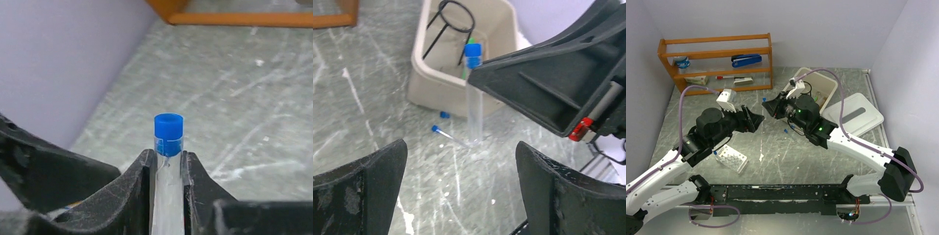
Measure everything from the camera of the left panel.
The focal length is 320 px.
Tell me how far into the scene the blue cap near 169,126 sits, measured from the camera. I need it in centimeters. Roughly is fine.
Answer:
14 centimeters
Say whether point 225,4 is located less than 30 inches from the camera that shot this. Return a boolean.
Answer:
true
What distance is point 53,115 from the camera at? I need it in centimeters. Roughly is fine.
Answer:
69 centimeters
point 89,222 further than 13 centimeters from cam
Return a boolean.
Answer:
false
